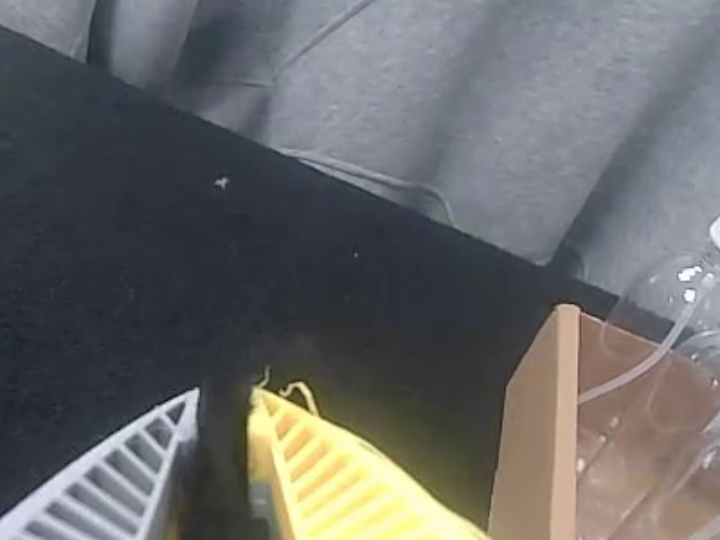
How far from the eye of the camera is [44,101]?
394 millimetres

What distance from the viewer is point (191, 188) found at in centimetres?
38.5

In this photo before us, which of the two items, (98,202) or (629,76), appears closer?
(98,202)

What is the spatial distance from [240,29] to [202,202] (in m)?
0.209

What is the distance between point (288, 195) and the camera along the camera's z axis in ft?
1.353

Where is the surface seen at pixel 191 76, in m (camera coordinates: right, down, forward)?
(-0.120, -0.138, 0.573)

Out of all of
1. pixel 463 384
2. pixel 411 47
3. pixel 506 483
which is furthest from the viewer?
pixel 411 47

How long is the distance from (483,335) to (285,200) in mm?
117

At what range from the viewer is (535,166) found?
0.551 m

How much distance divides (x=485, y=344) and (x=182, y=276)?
14.0 cm

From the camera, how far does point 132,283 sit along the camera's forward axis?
318 millimetres

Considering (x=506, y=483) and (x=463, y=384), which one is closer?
(x=506, y=483)

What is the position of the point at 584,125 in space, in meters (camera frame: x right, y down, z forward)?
(0.142, -0.092, 0.535)

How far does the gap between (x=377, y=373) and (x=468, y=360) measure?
1.98 inches

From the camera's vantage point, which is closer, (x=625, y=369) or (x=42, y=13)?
(x=625, y=369)

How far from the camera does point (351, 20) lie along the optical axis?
0.515m

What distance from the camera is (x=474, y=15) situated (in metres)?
0.502

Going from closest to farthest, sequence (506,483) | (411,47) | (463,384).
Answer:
(506,483)
(463,384)
(411,47)

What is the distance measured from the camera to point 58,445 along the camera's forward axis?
24.8cm

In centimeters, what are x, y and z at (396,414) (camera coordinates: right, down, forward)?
(1.4, 5.6, 31.7)

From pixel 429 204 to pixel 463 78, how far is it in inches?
3.78

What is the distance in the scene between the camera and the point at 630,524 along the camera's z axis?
319 mm

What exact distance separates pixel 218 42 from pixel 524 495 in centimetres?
40.1
